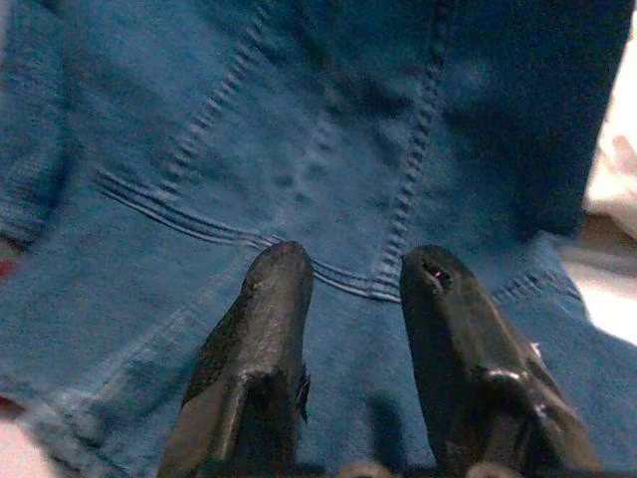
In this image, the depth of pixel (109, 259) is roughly 18.4cm.
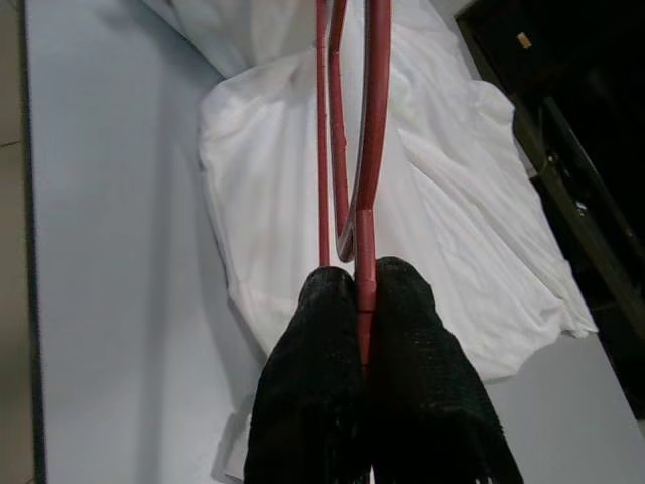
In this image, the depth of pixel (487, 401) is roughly 6.1cm.
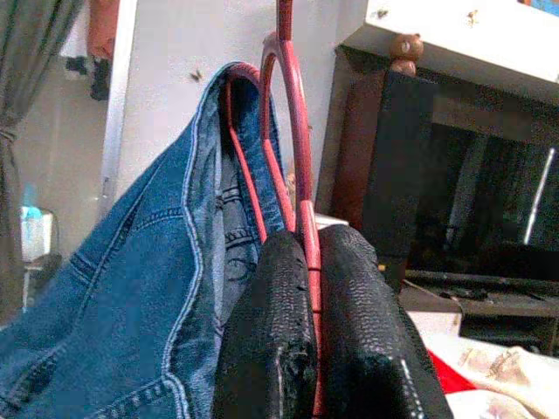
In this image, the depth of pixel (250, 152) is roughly 19.4cm.
